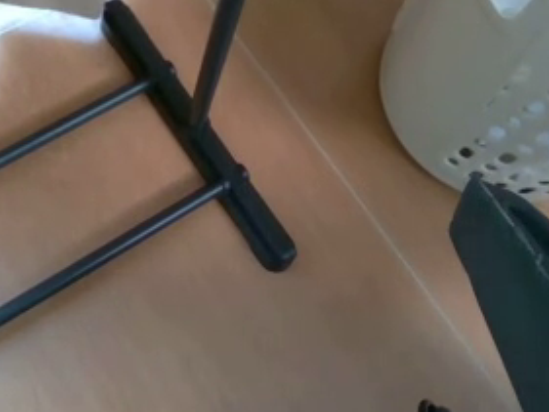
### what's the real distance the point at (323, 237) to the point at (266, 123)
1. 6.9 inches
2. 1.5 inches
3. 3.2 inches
1

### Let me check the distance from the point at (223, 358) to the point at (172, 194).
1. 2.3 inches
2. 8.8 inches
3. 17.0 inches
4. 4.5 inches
2

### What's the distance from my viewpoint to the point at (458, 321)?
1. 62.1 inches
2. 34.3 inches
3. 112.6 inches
2

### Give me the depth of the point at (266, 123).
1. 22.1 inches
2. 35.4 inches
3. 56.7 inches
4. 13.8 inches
2

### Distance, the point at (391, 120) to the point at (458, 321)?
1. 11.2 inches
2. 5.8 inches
1

